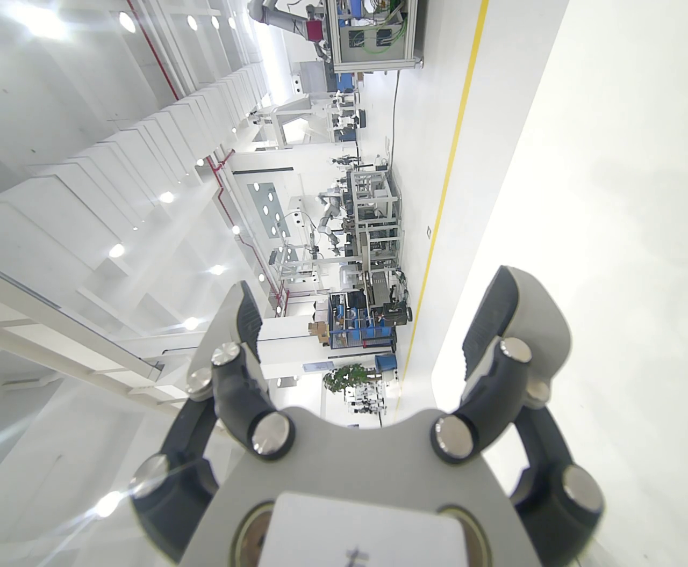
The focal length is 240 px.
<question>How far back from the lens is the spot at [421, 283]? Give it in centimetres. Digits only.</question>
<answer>337.9</answer>
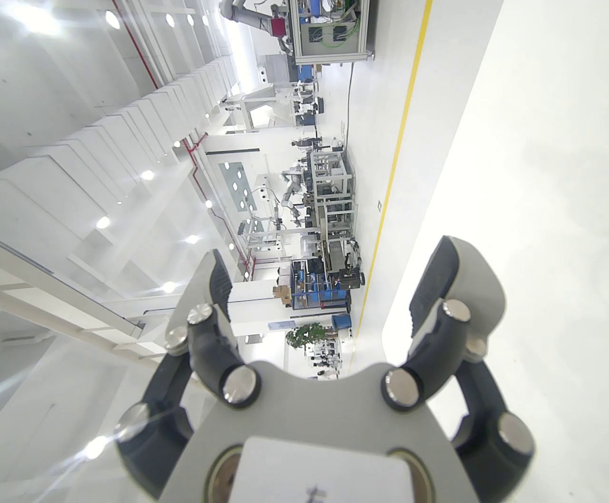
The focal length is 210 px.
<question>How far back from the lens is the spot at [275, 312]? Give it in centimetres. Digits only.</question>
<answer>568.3</answer>
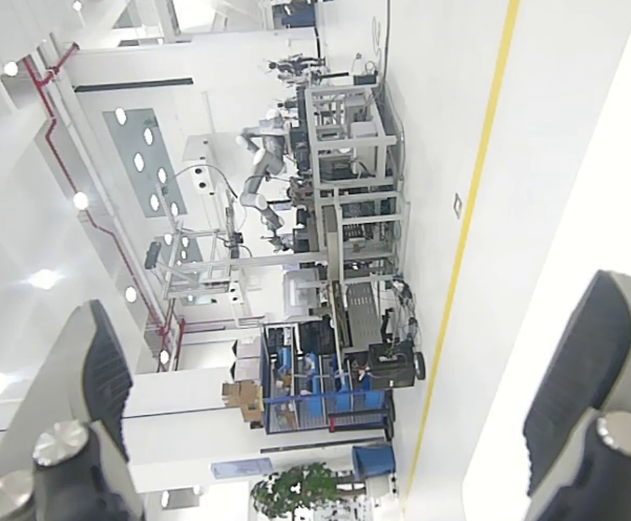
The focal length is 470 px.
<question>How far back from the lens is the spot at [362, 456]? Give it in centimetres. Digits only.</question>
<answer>556.1</answer>
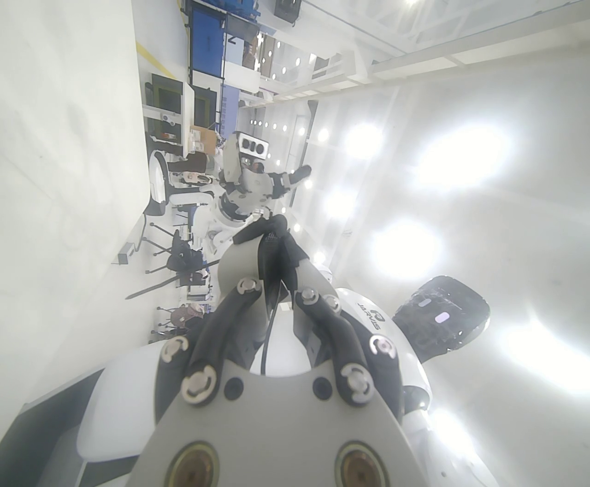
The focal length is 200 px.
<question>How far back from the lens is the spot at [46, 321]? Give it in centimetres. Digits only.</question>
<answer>25.7</answer>
